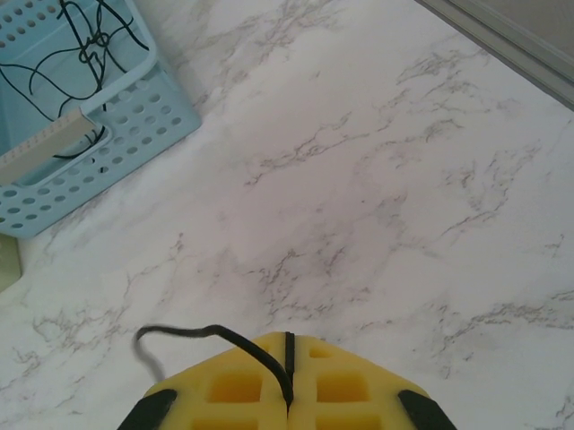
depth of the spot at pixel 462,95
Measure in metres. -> 0.250 metres.
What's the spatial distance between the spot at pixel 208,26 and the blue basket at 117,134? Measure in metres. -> 0.168 metres.
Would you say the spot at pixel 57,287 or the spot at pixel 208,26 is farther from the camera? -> The spot at pixel 208,26.
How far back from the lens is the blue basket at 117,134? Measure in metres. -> 0.265 metres.
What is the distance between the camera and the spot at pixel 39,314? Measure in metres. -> 0.290 metres.
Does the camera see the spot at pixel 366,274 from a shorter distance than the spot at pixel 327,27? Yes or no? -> Yes.
